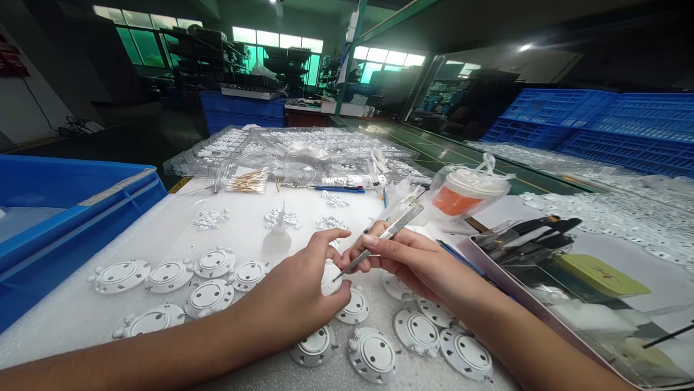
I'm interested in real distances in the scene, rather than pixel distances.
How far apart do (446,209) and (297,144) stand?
0.382 metres

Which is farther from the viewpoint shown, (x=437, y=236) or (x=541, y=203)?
(x=541, y=203)

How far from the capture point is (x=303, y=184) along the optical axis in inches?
15.66

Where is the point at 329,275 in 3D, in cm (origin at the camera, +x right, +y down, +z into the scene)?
(-1.7, 9.7, 16.7)

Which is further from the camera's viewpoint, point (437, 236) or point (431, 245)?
point (437, 236)

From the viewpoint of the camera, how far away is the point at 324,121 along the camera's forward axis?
1.757 metres

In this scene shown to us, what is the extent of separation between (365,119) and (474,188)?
1.746 m

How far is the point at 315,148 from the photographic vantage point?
1.383ft

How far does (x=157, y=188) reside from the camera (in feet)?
0.970

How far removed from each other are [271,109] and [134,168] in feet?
4.961

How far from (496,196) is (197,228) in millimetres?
459

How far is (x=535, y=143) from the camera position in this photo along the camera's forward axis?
151.1cm

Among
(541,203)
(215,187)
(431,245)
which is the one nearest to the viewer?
(431,245)

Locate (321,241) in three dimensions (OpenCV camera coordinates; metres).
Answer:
(-0.024, 0.055, 0.166)

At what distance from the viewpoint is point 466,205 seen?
1.176 ft

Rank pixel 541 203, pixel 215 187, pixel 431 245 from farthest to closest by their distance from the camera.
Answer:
pixel 541 203, pixel 215 187, pixel 431 245

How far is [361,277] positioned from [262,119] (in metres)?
1.720

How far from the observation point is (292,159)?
0.414 meters

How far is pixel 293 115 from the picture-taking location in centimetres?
164.2

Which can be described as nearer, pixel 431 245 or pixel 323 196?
pixel 431 245

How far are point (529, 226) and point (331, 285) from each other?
301mm

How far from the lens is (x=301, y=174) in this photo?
1.279ft

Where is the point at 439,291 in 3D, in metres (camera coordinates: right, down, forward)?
(0.072, 0.102, 0.164)
